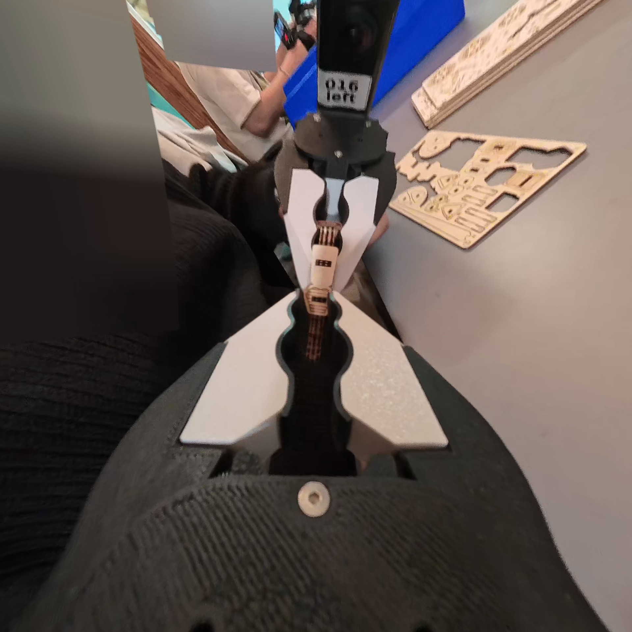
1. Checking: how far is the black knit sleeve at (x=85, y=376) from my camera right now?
14.2 centimeters
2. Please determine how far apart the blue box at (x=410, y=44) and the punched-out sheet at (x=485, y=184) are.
35.0 centimeters
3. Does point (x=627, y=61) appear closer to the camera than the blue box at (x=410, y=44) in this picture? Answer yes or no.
yes
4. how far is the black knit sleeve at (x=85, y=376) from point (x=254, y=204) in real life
29.4 centimeters
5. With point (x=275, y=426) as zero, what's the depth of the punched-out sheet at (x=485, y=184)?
14.0 centimeters
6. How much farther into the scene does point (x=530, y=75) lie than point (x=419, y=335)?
5.2 centimeters
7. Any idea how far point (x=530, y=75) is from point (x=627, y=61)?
7.2 centimeters
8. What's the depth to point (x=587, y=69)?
19.9 centimeters
